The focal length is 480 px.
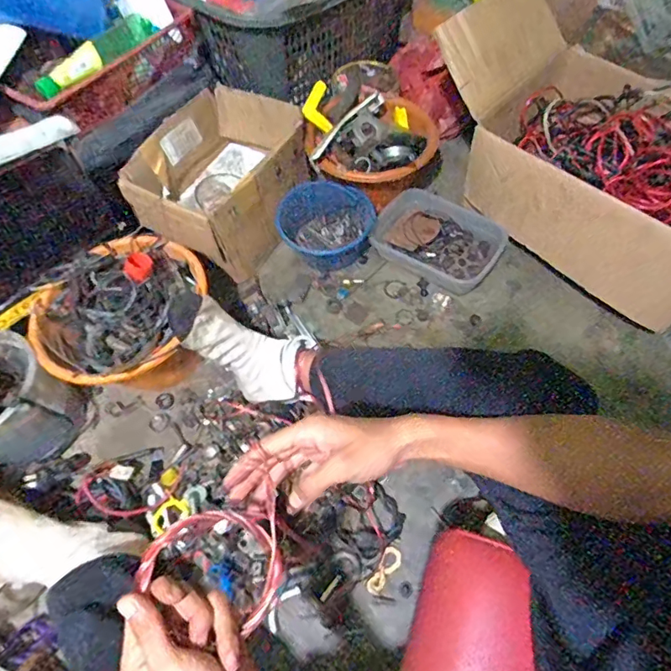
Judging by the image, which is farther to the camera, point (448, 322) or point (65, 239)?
point (448, 322)

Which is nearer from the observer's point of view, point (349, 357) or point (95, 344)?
point (349, 357)

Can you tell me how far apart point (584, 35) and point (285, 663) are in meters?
2.10

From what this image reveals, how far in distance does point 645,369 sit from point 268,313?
0.71 metres

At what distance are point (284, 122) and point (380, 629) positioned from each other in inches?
33.23

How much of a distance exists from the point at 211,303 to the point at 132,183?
28.8 centimetres

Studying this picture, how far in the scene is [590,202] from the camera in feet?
2.48

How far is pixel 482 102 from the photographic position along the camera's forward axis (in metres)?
0.84

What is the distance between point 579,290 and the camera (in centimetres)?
85.7

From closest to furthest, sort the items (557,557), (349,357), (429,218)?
(557,557)
(349,357)
(429,218)

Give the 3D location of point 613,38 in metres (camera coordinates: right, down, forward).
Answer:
(0.948, -1.014, 1.461)

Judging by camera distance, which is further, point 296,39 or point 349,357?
point 296,39

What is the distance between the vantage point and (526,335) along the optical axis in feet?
2.93

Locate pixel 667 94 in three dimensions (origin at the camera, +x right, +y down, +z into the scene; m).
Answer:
(0.614, -0.446, 0.790)

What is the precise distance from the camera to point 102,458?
0.84 meters

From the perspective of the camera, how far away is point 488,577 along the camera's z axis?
527 mm

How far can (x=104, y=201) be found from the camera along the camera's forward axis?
2.743 feet

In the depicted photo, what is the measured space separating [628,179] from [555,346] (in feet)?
1.08

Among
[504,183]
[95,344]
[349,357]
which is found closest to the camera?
[349,357]

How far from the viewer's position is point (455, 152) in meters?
1.09

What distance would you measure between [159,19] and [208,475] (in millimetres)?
825

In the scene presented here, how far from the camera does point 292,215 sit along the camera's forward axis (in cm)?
97.0

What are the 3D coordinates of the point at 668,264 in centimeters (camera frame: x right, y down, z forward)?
(57.4, -12.1, 76.0)
